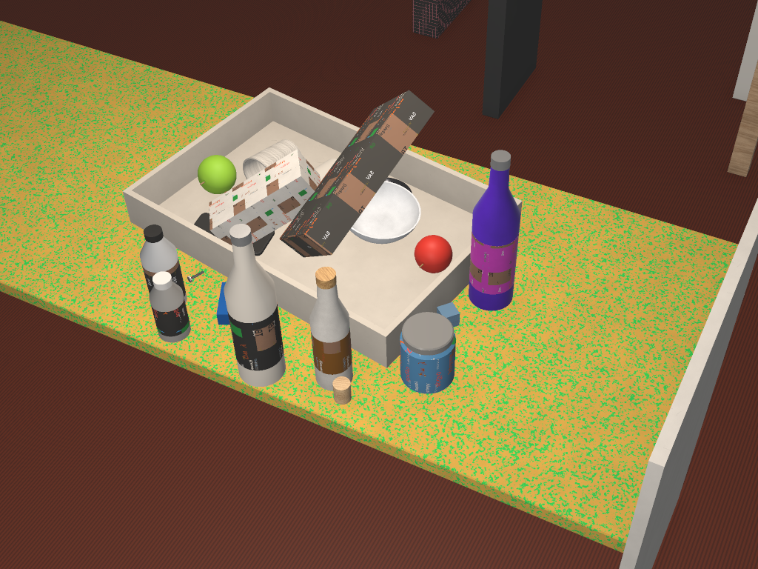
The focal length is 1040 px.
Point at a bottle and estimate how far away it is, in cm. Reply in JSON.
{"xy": [330, 332], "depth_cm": 155.0}
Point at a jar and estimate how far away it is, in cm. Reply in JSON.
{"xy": [427, 353], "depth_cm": 156.8}
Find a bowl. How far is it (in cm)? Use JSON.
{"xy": [388, 215], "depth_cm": 188.8}
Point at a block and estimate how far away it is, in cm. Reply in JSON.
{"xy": [449, 313], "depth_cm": 172.1}
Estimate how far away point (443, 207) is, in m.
1.947
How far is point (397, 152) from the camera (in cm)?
164.1
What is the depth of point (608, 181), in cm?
324.6
